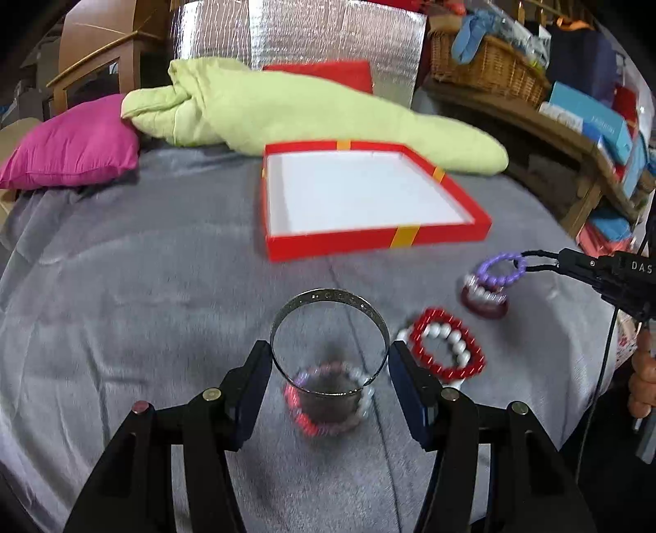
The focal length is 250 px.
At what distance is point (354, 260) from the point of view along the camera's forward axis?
0.23 m

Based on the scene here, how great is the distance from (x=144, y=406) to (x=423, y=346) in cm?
17.5

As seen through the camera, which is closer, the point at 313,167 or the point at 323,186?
the point at 323,186

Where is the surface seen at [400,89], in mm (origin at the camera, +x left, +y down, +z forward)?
(-306, -803, 798)

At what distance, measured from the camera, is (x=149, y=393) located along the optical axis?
5.00 inches

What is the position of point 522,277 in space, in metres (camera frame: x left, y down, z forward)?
(-0.235, -0.004, 0.238)

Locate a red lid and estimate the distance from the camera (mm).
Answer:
[328,72], 696 mm

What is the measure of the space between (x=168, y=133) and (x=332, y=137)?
0.31 metres

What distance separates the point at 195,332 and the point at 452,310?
0.681ft

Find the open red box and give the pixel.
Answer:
[369, 242]

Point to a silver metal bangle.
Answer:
(328,299)

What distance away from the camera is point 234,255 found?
0.748 ft

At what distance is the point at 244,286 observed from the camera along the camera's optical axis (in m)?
0.20

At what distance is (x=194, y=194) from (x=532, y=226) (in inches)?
23.20

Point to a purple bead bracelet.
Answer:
(498, 269)

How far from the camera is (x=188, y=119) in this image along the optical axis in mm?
326

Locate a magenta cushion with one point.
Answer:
(74, 148)

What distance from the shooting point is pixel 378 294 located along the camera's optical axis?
205mm

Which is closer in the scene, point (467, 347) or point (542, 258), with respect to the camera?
point (467, 347)

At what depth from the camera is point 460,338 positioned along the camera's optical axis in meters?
0.17

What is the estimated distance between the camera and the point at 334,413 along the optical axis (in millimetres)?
133

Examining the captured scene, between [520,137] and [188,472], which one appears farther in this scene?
[520,137]

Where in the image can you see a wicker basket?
[488, 70]
